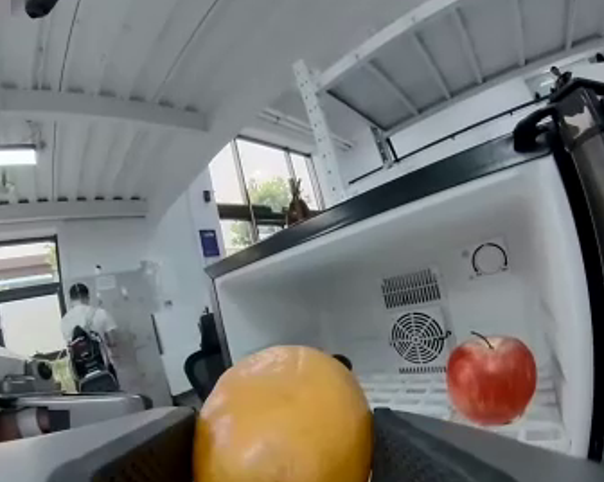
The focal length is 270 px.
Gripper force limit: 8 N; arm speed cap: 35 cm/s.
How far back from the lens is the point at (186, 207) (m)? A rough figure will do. The point at (186, 207) sits about 3.9 meters away.
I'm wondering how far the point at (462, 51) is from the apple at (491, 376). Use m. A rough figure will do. Best guess: 1.1 meters.
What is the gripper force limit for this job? 8 N
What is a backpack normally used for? It is used for carrying belongings on a person's back.
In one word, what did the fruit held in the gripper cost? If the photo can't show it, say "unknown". Unknown
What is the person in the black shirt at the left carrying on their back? The shirt is white; they're carrying a backpack.
